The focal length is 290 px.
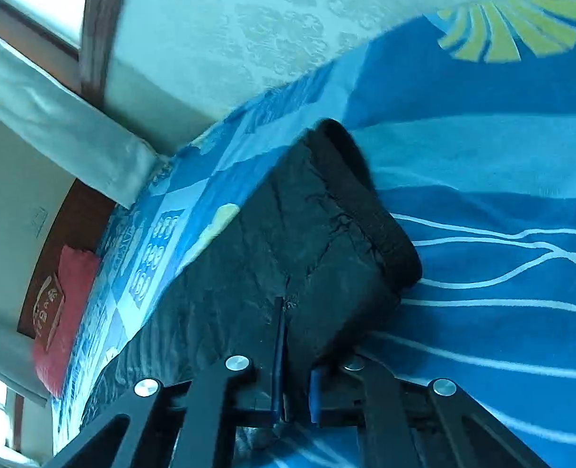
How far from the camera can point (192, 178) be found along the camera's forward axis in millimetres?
400

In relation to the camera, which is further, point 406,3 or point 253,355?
point 406,3

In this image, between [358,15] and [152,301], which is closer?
[358,15]

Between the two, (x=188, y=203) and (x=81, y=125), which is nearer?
(x=188, y=203)

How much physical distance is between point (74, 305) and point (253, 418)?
4.815ft

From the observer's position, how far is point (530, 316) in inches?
2.42

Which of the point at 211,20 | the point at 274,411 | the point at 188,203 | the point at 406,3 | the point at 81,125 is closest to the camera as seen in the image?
the point at 274,411

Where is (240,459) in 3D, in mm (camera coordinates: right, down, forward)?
(-24, 108, 108)

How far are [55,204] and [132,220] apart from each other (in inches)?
43.94

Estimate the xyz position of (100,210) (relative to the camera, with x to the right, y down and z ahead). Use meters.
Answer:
(-1.124, -0.143, 1.481)

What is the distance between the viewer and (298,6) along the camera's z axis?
0.22m

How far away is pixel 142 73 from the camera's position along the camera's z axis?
0.41 metres

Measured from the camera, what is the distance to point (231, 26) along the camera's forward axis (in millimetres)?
268

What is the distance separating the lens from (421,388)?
0.212ft

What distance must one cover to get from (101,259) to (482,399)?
59.40 inches

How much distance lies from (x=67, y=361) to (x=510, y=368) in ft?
5.07

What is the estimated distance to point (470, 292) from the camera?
8.0 cm

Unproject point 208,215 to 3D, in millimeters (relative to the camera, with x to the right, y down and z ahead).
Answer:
(-79, -18, 280)

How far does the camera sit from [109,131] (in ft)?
1.51

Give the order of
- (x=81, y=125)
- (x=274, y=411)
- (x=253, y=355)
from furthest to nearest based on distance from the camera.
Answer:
(x=81, y=125), (x=253, y=355), (x=274, y=411)

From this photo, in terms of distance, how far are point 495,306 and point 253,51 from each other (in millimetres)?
342

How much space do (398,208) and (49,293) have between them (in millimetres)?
1639

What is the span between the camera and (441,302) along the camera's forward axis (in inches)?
3.38
